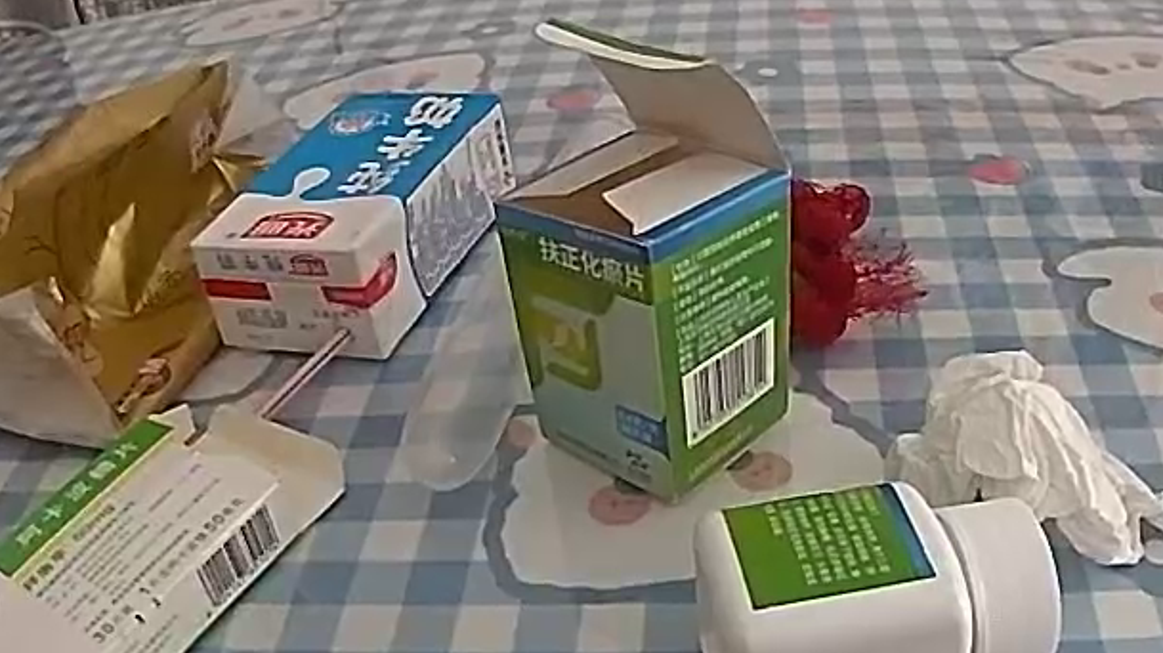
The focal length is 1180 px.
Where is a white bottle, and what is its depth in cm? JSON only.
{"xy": [845, 608], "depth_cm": 21.7}
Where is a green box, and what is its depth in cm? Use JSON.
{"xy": [642, 254], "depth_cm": 25.1}
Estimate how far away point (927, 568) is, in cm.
22.3
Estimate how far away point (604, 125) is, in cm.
47.4
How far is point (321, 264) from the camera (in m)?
0.33
